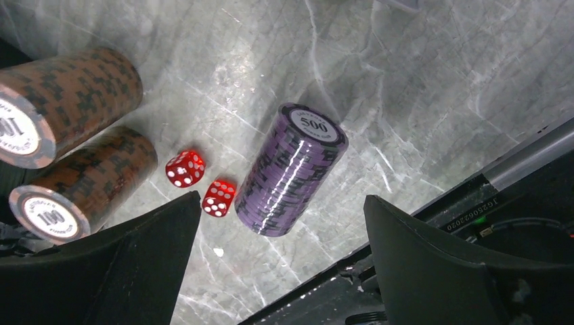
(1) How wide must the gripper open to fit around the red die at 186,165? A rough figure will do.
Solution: 0.02 metres
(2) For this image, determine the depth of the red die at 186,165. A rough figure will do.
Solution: 0.18 metres
